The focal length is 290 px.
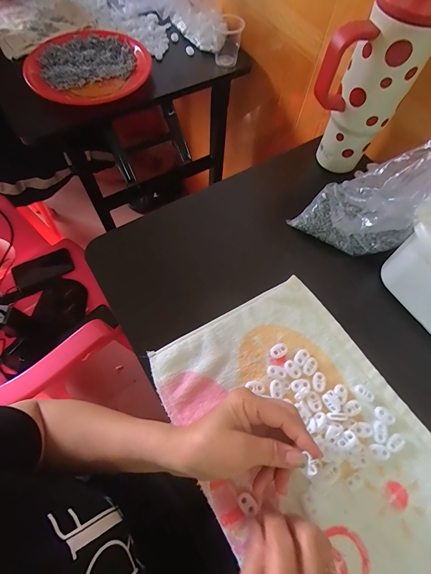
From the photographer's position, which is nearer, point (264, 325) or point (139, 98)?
point (264, 325)

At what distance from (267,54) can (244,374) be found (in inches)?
26.44

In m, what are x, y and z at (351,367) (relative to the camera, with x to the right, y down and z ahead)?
(0.165, 0.097, 0.352)

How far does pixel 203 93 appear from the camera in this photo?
0.947 meters

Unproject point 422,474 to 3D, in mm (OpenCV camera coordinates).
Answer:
(218, 197, 305)

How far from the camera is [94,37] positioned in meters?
0.622

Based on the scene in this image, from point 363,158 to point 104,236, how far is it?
43.7 cm

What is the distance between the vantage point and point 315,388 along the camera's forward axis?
0.333 metres

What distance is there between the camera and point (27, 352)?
32.37 inches

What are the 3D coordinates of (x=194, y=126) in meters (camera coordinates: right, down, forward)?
(-0.074, -0.580, 1.044)

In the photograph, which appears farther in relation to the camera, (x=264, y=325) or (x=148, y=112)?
(x=148, y=112)

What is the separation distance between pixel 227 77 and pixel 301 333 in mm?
598

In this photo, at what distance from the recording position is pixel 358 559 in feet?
0.897

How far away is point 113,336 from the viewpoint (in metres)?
0.620

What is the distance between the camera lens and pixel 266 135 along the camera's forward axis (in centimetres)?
85.6

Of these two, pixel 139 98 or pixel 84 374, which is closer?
pixel 139 98

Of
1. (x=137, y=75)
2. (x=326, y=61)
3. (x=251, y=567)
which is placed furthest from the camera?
(x=137, y=75)

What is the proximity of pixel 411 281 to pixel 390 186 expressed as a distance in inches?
4.78

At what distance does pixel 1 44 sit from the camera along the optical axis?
0.649 m

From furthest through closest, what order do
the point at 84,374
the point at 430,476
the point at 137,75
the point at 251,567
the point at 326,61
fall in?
the point at 84,374 → the point at 137,75 → the point at 326,61 → the point at 430,476 → the point at 251,567

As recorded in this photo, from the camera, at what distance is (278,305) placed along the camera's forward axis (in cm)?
38.0

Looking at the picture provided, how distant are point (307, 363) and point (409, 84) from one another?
1.213 ft

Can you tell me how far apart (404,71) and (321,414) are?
410mm
